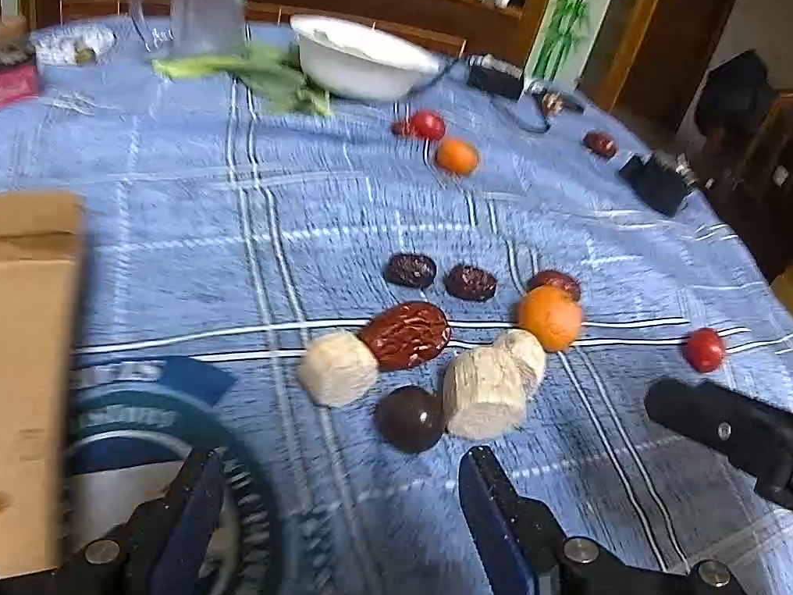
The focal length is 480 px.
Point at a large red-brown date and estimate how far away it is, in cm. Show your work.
Location: (409, 335)
Edges: (392, 306), (419, 365)
Apparent span = √((419 − 392)² + (365 − 306)²) = 65 px
True span ≈ 2.8 cm
Distance from the camera = focal length × true span ÷ apparent span = 480 × 2.8 ÷ 65 = 20.7 cm
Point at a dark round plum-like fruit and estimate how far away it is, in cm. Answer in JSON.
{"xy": [409, 418], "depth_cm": 17.8}
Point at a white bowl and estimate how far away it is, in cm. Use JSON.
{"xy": [360, 58], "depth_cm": 36.4}
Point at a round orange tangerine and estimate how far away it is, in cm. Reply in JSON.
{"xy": [549, 317], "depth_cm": 22.8}
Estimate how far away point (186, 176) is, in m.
0.283
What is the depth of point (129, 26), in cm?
49.9
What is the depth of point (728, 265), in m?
0.373
